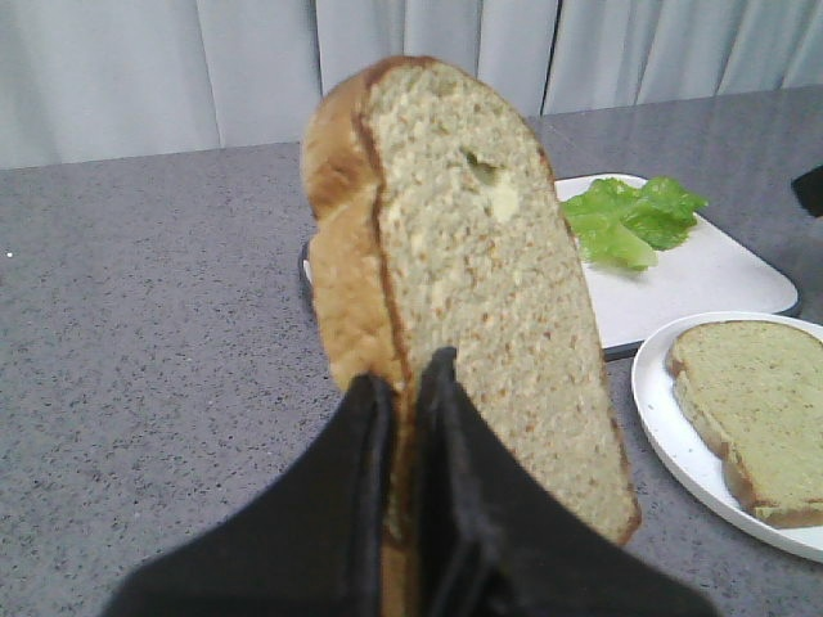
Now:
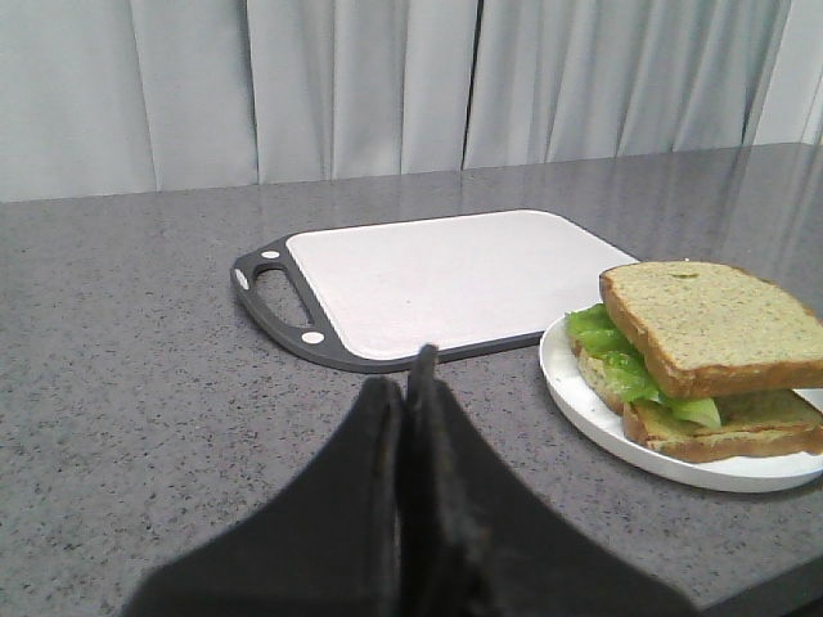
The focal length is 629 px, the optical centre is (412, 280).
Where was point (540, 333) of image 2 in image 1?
[636, 345]
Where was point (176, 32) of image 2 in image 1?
out of view
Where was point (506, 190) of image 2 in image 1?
[590, 143]
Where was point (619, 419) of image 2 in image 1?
[720, 464]
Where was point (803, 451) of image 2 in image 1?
out of view
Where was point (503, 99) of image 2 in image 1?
[592, 34]
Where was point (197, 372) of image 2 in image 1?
[267, 382]
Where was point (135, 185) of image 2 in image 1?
[199, 142]
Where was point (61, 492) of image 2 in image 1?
[137, 530]
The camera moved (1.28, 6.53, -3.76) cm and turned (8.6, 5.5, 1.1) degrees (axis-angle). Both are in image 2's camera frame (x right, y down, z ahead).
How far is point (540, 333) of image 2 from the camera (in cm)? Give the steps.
Same point in image 1: (636, 345)
Lens distortion: small
With the camera's turn undone = (636, 345) rotated by (-8.6, -5.5, -1.1) degrees = (577, 436)
Shift in y = 436 − 333 = 103 px
Pixels from centre = 436 − 280 = 156 px
Depth = (focal length × move down − pixels from centre × move ahead) ÷ shift = (629 × 6.53 − 156 × (-3.76)) ÷ 103 = (4107.37 − (-586.56)) ÷ 103 = 4693.93 ÷ 103 = 45.6 cm
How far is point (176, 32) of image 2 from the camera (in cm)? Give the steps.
Same point in image 1: out of view, so can't triangulate
Depth ≈ 66.2 cm
